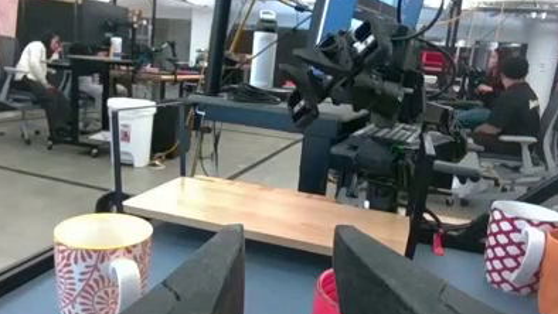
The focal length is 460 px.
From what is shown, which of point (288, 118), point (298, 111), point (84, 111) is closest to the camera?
point (298, 111)

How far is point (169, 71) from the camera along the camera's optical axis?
4.487 metres

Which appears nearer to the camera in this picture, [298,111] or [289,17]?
[298,111]

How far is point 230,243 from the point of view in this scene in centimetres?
9.3

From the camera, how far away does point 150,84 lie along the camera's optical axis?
4493mm

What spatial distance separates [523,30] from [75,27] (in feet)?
14.146

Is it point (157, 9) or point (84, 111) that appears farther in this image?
point (157, 9)

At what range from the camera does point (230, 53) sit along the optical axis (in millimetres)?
1443

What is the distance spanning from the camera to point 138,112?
3.580 metres

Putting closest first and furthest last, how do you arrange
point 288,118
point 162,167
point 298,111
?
point 298,111 < point 288,118 < point 162,167

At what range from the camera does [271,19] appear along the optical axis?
152.7 centimetres

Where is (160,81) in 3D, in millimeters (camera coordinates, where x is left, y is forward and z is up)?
(1143, 4358, 729)

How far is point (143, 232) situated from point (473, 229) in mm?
554

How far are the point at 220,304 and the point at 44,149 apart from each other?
5.194m

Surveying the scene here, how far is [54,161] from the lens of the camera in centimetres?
420.1

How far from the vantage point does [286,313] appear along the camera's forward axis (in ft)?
1.604

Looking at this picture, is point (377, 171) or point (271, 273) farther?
point (377, 171)

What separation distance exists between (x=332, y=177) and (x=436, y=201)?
31.0cm

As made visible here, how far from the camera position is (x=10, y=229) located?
264.4 cm

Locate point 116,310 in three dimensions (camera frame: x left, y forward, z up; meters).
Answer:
(0.134, 0.367, -0.126)

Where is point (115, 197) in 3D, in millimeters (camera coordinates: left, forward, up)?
(260, 711, -64)

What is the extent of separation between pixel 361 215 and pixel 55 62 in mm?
4126

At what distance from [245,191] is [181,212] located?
6.15 inches
